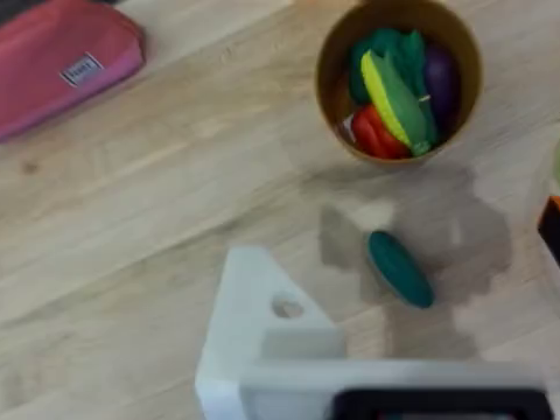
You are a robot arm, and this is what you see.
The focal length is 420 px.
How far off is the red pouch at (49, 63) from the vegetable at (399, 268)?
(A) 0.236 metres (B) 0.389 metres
(B) 0.389 metres

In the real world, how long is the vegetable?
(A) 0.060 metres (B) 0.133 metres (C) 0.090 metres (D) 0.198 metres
(C) 0.090 metres

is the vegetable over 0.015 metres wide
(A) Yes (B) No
(A) Yes

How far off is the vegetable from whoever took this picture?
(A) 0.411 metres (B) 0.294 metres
(A) 0.411 metres

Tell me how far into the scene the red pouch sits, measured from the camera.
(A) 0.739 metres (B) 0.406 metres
(B) 0.406 metres

